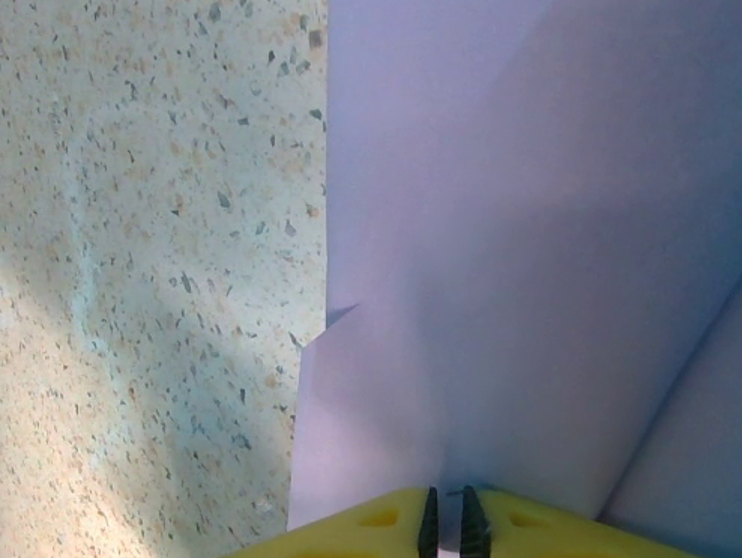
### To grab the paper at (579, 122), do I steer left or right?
right

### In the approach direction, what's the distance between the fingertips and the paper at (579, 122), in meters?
0.006 m

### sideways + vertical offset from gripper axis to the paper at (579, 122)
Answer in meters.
right by 0.015 m; up by 0.060 m

